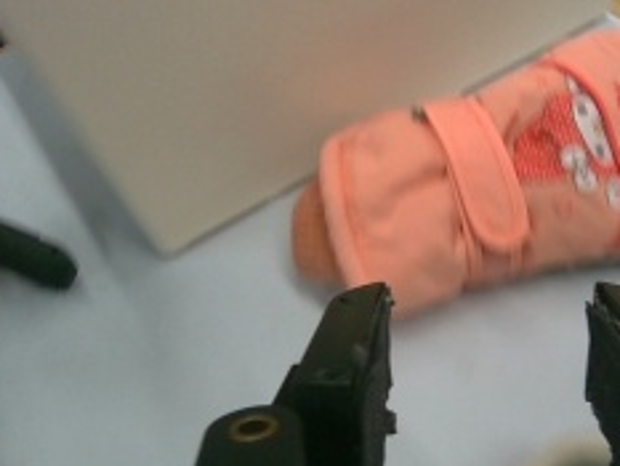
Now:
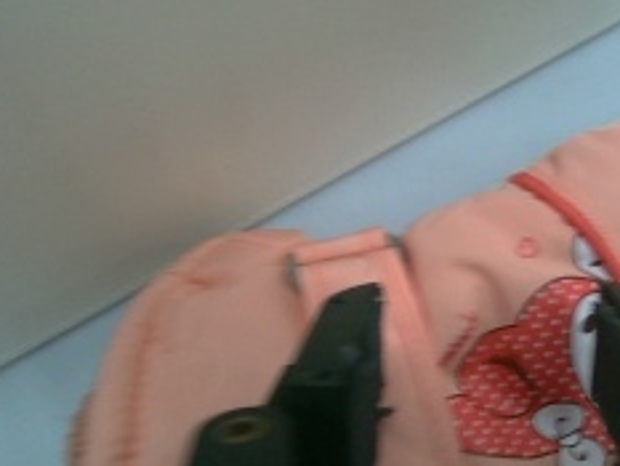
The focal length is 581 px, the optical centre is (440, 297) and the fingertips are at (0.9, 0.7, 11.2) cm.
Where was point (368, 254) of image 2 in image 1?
[458, 103]
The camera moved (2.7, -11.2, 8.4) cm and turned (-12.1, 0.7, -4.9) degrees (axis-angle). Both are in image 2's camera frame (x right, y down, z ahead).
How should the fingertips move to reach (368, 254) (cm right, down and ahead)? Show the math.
Match in image 1: (458, 103)
Lens distortion: small
Corrected for the turn = (458, 103) rotated by (12.1, -0.7, 4.9) degrees = (476, -44)
Shift in y = -44 - 254 = -298 px
Pixels from centre = -44 - 297 = -341 px
Depth = (focal length × move down - pixels from centre × move ahead) / shift = (581 × (-11.2) - (-341) × 8.4) / (-298) = (-6507.2 - (-2864.4)) / (-298) = -3642.8 / (-298) = 12.2 cm
Right of the camera = (x - centre x) × depth / focal length = (368 - 440) × 12.2 / 581 = -1.5 cm
Down from the camera = (y - centre y) × depth / focal length = (254 - 297) × 12.2 / 581 = -0.9 cm
From the fingertips = (right, down, depth) - fingertips = (-1.5, -0.9, 12.2) - (0.9, 0.7, 11.2) = (-2.4, -1.6, 1.0) cm
Is that point where the fingertips would close? maybe
